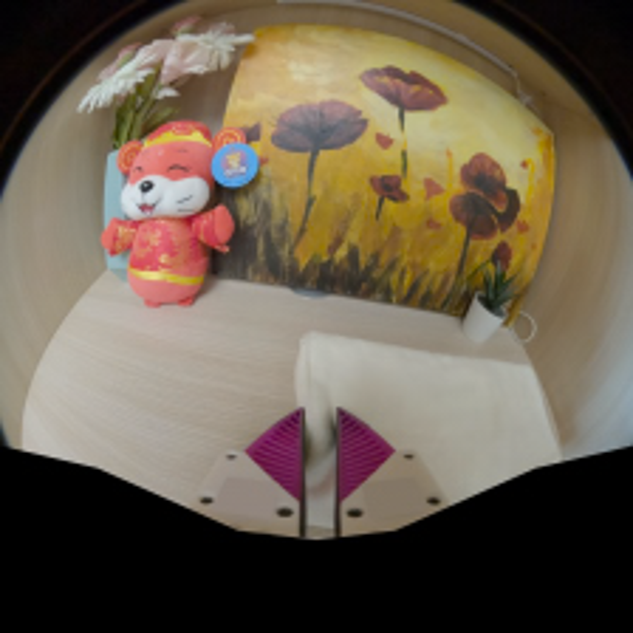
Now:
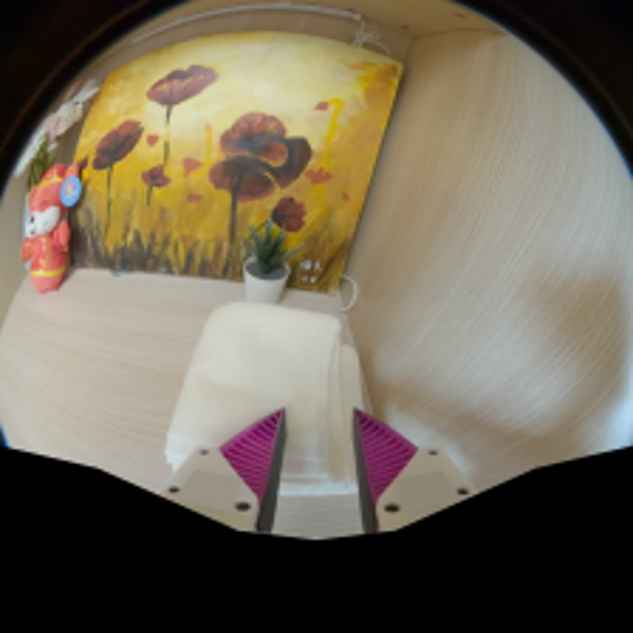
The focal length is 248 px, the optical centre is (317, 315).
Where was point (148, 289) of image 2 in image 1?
[367, 318]
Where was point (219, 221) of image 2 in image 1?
[451, 254]
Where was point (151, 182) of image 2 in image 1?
[383, 192]
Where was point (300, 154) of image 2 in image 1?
[514, 204]
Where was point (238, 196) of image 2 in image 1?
[471, 233]
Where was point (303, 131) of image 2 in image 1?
[515, 184]
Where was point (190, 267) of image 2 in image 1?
[412, 296]
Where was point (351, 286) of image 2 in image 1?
[529, 323]
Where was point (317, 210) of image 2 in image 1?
[518, 256]
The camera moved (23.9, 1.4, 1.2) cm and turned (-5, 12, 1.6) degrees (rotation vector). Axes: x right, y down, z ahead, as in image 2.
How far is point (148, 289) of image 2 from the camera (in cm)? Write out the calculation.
In image 1: (367, 318)
Lens distortion: too large to triangulate
Estimated depth ≈ 29.2 cm
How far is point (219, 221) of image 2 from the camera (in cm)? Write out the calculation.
In image 1: (451, 254)
Lens distortion: too large to triangulate
Estimated depth ≈ 29.0 cm
